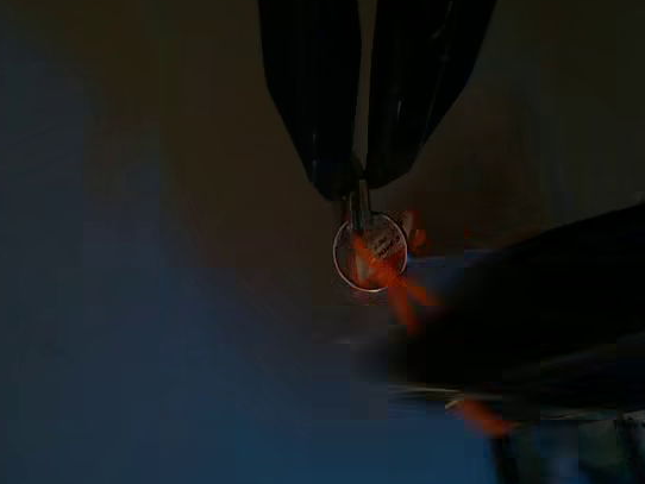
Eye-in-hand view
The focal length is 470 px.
Does pixel (299,70) lie beyond 6 inches of the camera?
Answer: no
Does pixel (352,175) lie beyond 8 inches of the camera?
Answer: no
Does pixel (306,134) lie beyond 7 inches of the camera?
Answer: no
Does pixel (296,129) lie beyond 5 inches of the camera?
Answer: no
